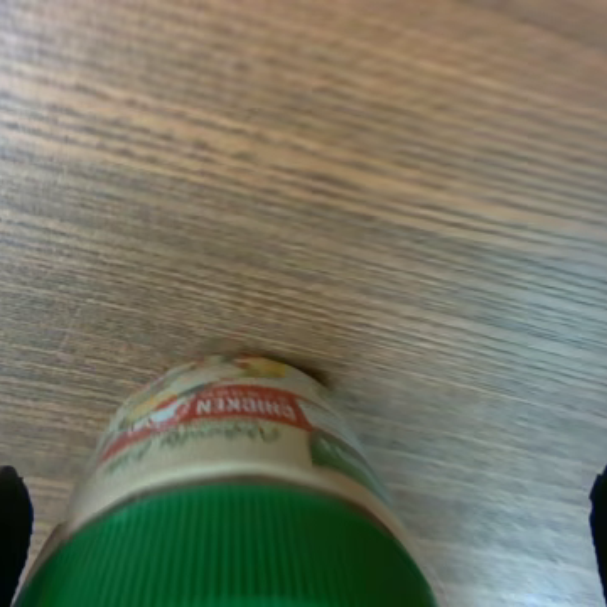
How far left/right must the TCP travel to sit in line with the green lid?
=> 8 mm left
